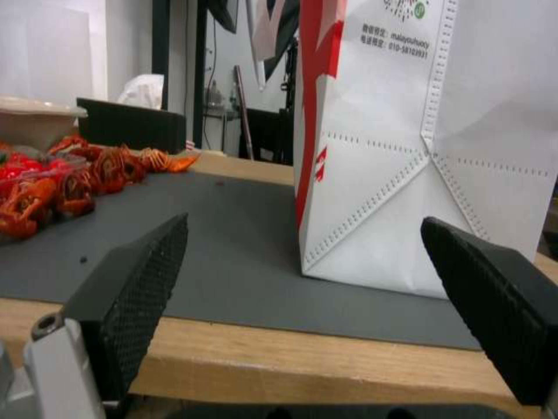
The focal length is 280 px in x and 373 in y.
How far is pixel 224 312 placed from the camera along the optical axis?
0.633 ft

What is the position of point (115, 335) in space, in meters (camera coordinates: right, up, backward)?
(-0.042, -0.024, -0.072)

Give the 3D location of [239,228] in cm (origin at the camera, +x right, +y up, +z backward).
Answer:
(-4.8, -1.7, -33.6)

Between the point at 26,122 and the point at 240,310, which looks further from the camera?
the point at 26,122

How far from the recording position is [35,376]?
2.37 inches

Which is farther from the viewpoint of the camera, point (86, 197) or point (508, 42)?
point (86, 197)

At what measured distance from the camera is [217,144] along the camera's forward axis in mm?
1907

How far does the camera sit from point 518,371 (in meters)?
0.08

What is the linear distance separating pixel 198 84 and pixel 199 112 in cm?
10.0

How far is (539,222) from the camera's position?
0.24 m

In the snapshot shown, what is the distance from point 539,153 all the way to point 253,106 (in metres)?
2.74

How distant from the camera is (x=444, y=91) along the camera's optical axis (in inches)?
8.95

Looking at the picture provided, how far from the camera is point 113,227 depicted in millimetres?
294

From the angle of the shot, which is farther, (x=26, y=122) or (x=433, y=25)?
(x=26, y=122)

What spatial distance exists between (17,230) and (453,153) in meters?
0.37

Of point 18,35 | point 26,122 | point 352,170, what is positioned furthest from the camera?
point 18,35

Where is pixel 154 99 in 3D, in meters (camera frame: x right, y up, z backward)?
(-0.324, 0.214, -0.722)

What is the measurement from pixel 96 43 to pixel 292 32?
868 mm

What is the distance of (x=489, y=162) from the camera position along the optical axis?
23.4 centimetres

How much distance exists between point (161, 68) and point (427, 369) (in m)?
0.97

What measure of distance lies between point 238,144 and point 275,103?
49.8 cm

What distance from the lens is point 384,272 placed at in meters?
0.24

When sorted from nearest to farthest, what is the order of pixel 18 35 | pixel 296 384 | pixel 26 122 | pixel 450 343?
pixel 296 384 < pixel 450 343 < pixel 26 122 < pixel 18 35
